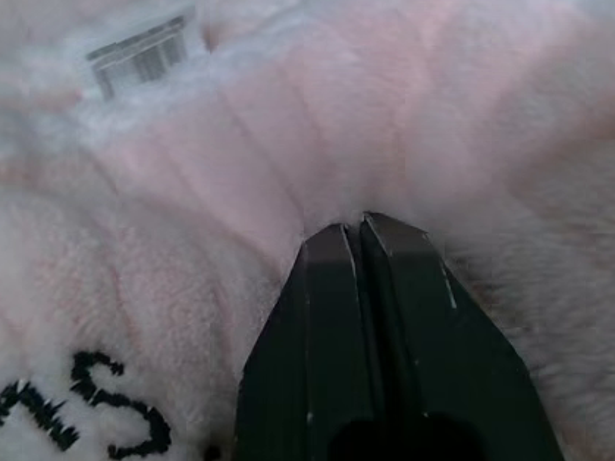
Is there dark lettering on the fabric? Yes, dark stitched lettering is visible on the fabric.
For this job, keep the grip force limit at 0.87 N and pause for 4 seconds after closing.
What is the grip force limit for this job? The grip force limit is 0.87 N.
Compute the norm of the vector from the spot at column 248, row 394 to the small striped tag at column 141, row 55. approximately 2.8 inches
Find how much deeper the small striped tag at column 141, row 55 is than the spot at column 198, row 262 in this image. approximately 0.9 inches
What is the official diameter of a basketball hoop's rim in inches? 18 inches
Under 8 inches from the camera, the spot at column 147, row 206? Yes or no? yes
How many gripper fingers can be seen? Two
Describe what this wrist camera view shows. Two dark gripper fingers reach in from the bottom of the view toward soft, fluffy pale pink fabric. Black stitched lettering is partly visible at the lower left, and a small white label with dark stripes is near the top left. The picture is a little blurry.
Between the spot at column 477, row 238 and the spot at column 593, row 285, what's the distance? approximately 0.7 inches
